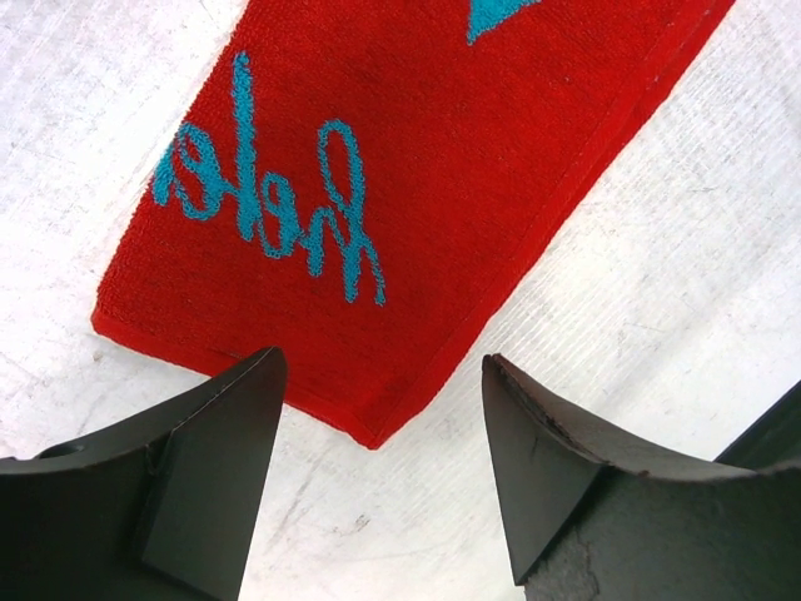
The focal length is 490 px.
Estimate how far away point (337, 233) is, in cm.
17.0
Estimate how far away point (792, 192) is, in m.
0.208
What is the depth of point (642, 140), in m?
0.185
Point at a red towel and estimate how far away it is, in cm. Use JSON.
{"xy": [377, 162], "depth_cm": 16.3}
